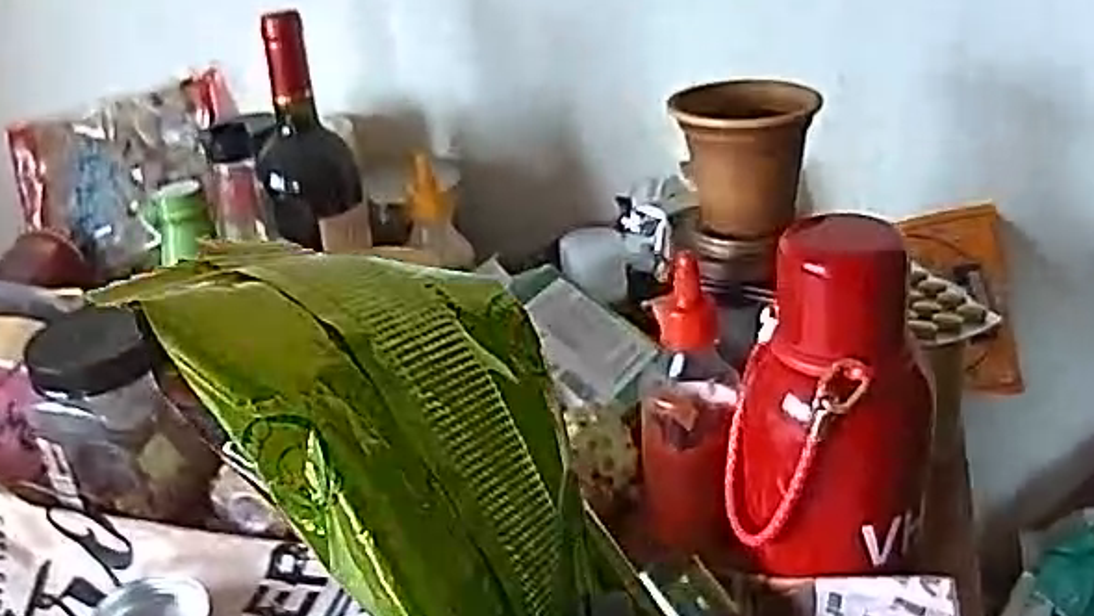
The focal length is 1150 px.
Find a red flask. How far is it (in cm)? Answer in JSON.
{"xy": [835, 399], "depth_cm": 51.0}
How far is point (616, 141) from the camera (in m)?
0.863
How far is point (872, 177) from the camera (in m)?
0.821
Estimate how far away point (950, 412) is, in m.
0.681
